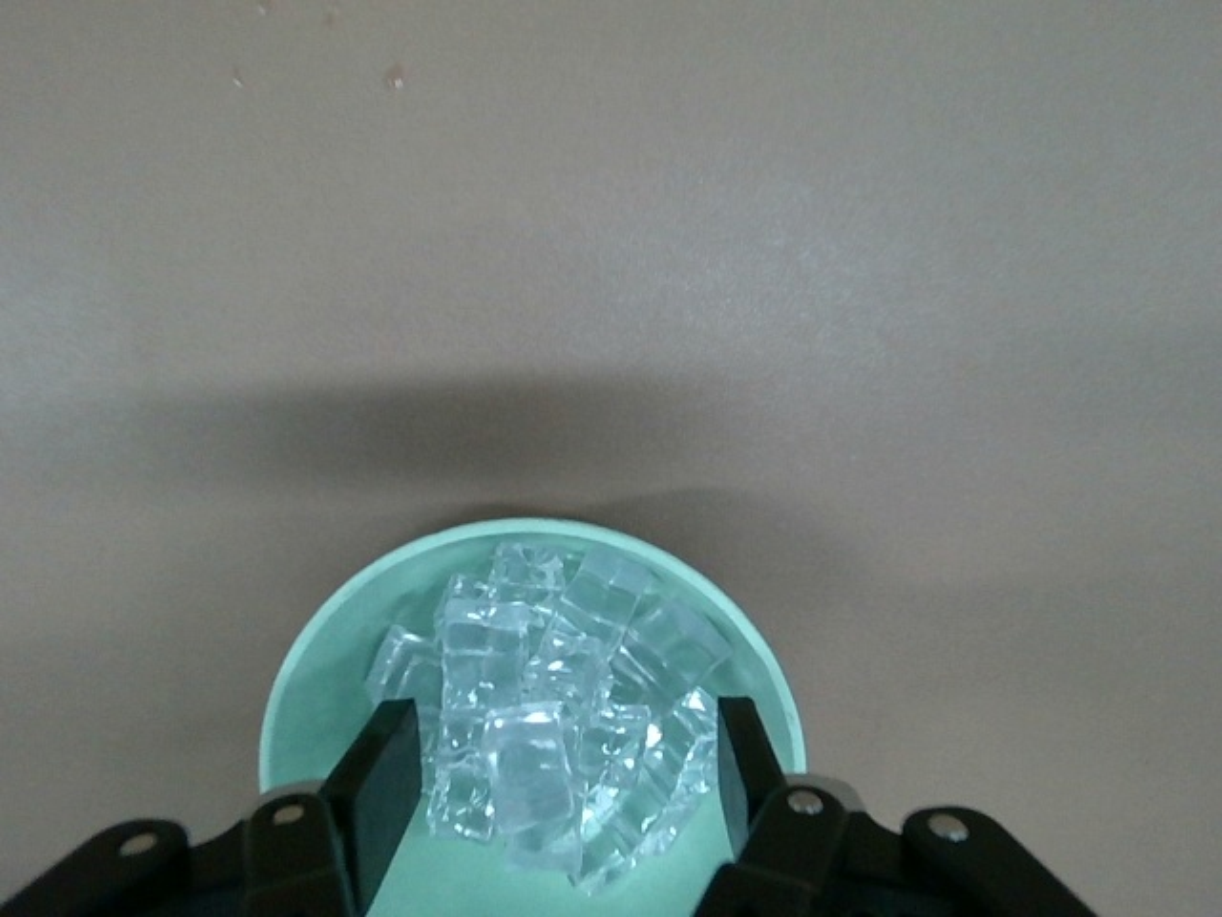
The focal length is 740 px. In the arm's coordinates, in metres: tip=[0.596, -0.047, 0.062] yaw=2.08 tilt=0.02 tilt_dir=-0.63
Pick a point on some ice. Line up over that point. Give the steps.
Ice: pixel (554, 690)
Spot straight below the gripper: (577, 658)
Error right in the image ≈ -0.007 m
Error up in the image ≈ -0.010 m
Image right, in the arm's axes = (cos(yaw), sin(yaw)) = (cos(2.08), sin(2.08)) = (-0.487, 0.873)
Image up, in the arm's axes = (-sin(yaw), cos(yaw)) = (-0.873, -0.487)
Move = error right * image right + error up * image up = -0.007 * (-0.487, 0.873) + (-0.010) * (-0.873, -0.487) = (0.012, -0.001) m
Goal = tip + move = (0.596, -0.047) + (0.012, -0.001) = (0.608, -0.048) m
Distance to move = sqrt(0.012^2 + (-0.001)^2) = 0.012 m
Lined up before moving (within 0.02 m)? 0.012 < 0.02, so yes
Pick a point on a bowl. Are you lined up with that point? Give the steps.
Bowl: pixel (316, 660)
Spot straight below the gripper: (577, 658)
Error right in the image ≈ -0.065 m
Error up in the image ≈ 0.008 m
Image right, in the arm's axes = (cos(yaw), sin(yaw)) = (cos(2.08), sin(2.08)) = (-0.487, 0.873)
Image up, in the arm's axes = (-sin(yaw), cos(yaw)) = (-0.873, -0.487)
Move = error right * image right + error up * image up = -0.065 * (-0.487, 0.873) + 0.008 * (-0.873, -0.487) = (0.025, -0.061) m
Goal = tip + move = (0.596, -0.047) + (0.025, -0.061) = (0.621, -0.108) m
Distance to move = sqrt(0.025^2 + (-0.061)^2) = 0.066 m
Lined up (within 0.02 m)? 0.066 >= 0.02, so no
